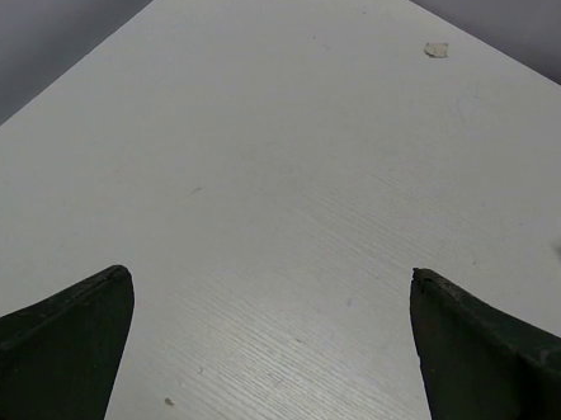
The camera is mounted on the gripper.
Tell me how far into the scene the surface at (357,184) sits, measured from the camera. Measure in mm. Format: JSON
Answer: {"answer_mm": 444}
Of the two, the surface at (234,152) and the surface at (155,293), which is closest to the camera? Format: JSON
Answer: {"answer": "surface at (155,293)"}
Answer this for the image: the surface at (430,249) closer to the camera than the surface at (536,70)? Format: JSON
Answer: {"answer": true}
what depth is the surface at (123,86) at
Measure in mm. Format: JSON
Answer: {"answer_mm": 458}
what depth is the surface at (293,254) at
Measure in mm. Format: JSON
Answer: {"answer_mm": 404}
